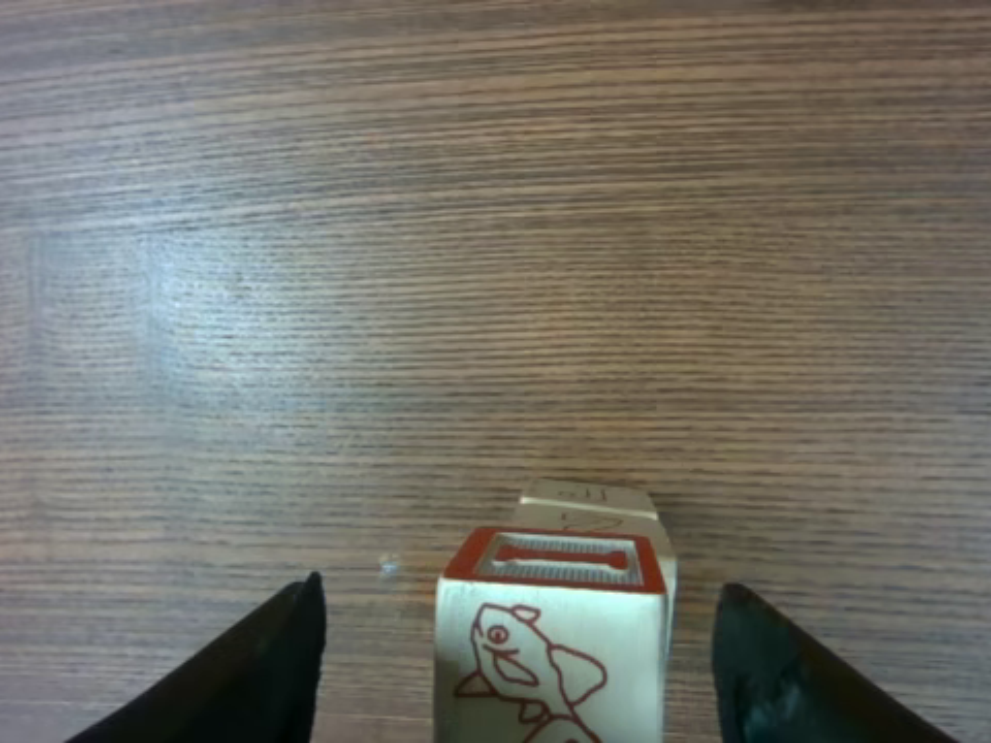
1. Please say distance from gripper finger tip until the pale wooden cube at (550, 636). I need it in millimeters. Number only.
10
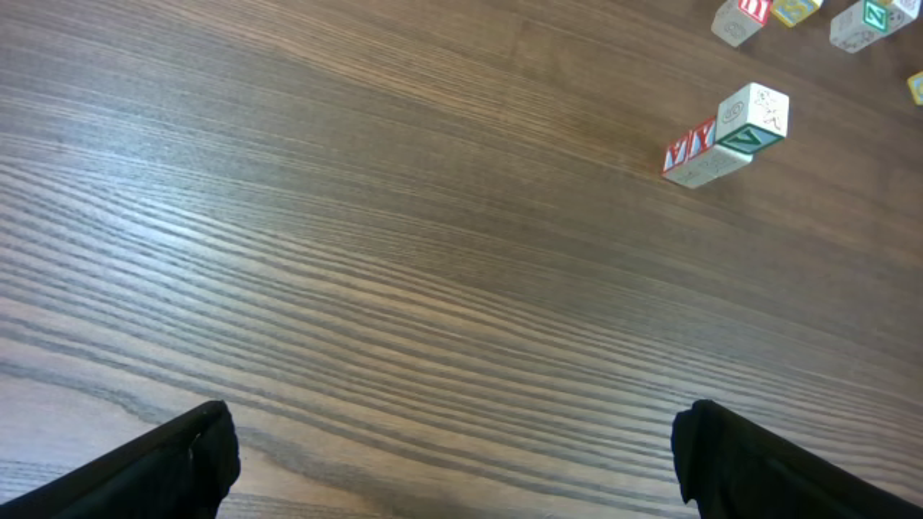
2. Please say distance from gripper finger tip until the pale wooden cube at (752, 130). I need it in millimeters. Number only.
296
